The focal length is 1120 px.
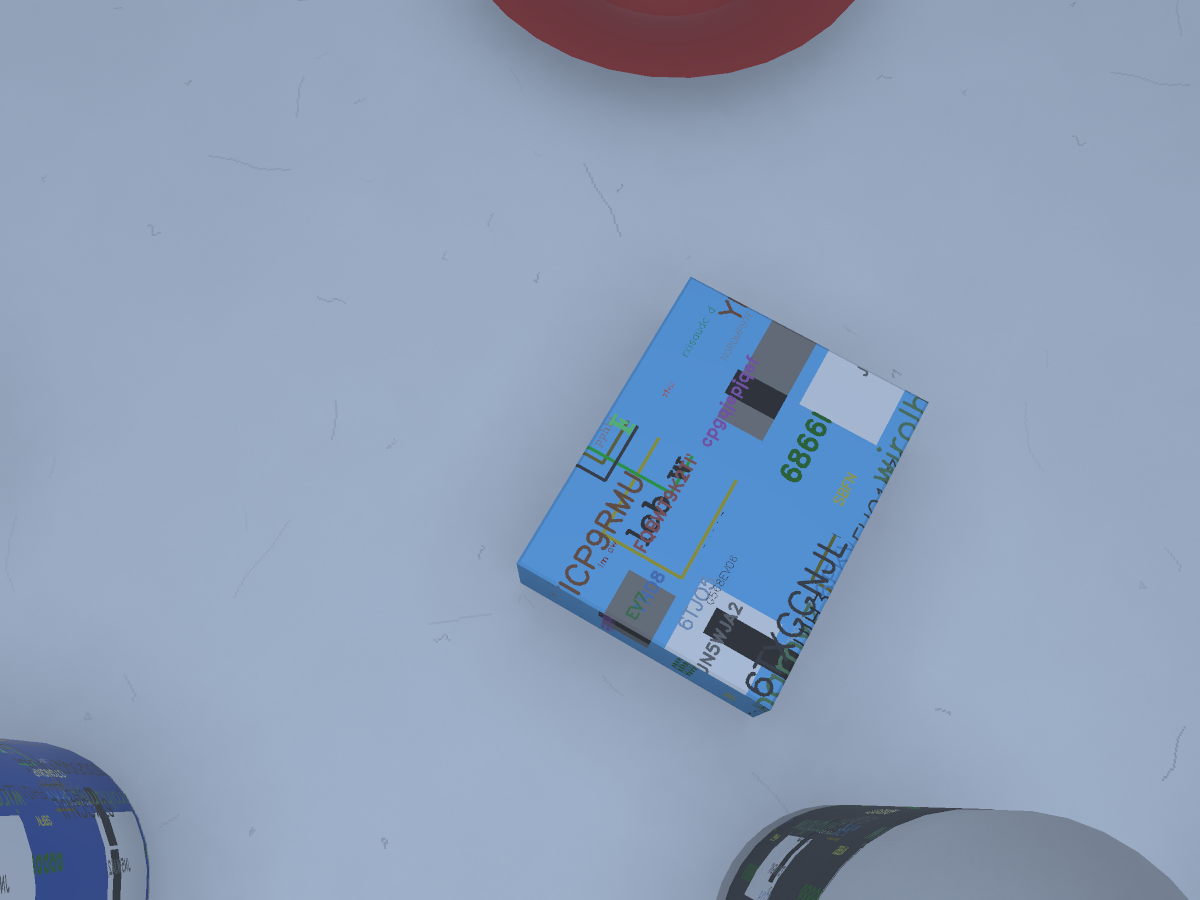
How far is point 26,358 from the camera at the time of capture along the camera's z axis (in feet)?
1.055

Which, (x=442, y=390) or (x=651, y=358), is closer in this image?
(x=651, y=358)

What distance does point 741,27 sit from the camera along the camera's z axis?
1.146 ft

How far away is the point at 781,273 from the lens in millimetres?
337

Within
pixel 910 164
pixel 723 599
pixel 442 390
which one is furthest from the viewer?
pixel 910 164

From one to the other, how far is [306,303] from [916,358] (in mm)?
181

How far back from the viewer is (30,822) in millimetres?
225

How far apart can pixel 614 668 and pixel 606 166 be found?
15.4 centimetres

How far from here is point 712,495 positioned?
0.286m

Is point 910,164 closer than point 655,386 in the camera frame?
No

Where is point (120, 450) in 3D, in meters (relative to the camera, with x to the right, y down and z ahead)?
(-0.135, 0.000, 0.314)

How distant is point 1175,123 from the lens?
35.7 centimetres

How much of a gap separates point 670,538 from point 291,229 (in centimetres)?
15.2

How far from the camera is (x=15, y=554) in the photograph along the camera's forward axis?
1.000 feet

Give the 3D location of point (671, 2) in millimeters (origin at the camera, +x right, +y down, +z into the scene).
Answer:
(23, -144, 360)

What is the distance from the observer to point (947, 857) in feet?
0.550

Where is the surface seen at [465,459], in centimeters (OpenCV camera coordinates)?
(-3.8, 0.3, 31.7)

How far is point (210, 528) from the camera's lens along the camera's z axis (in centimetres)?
30.9

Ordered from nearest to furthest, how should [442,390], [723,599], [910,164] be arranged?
[723,599] → [442,390] → [910,164]

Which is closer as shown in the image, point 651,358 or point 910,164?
point 651,358

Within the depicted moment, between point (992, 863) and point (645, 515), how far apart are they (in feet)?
0.446

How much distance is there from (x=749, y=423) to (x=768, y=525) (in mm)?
28

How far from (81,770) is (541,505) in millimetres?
133
